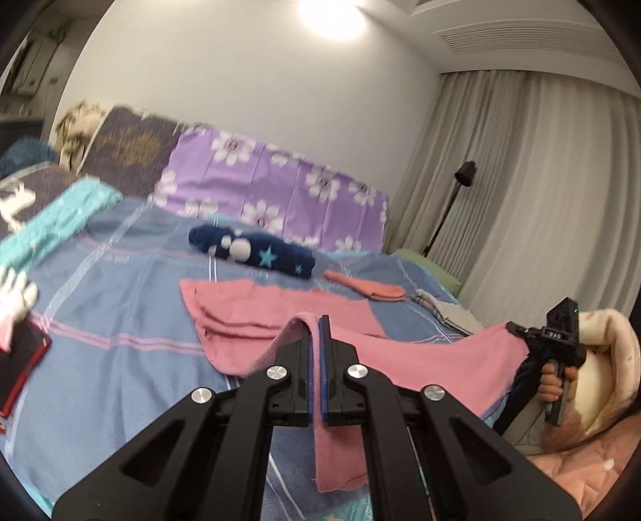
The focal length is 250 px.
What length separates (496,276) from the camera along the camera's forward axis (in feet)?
3.868

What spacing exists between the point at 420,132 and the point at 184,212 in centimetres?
194.6

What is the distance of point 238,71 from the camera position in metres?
1.132

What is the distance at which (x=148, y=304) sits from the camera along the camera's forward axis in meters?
0.336

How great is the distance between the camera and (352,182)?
1611 mm

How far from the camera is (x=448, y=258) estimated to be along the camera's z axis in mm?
1482

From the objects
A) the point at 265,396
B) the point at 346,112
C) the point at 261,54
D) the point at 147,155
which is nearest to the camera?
the point at 265,396

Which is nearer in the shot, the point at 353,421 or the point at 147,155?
the point at 353,421

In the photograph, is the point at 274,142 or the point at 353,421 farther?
the point at 274,142

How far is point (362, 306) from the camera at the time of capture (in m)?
0.642

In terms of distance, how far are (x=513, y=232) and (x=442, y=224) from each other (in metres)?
0.548

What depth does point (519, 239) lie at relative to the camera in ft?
3.530

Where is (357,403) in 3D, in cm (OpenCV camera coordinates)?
(1.3, 4.5, 6.8)

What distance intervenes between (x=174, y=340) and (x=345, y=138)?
1.666 metres

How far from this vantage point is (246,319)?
411 mm

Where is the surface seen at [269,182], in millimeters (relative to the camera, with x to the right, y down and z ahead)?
(-268, -440, 1313)

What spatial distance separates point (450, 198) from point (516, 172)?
0.552m

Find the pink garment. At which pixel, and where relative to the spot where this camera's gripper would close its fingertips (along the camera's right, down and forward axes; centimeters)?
(256, 316), offset (-11.0, 6.6, 29.8)
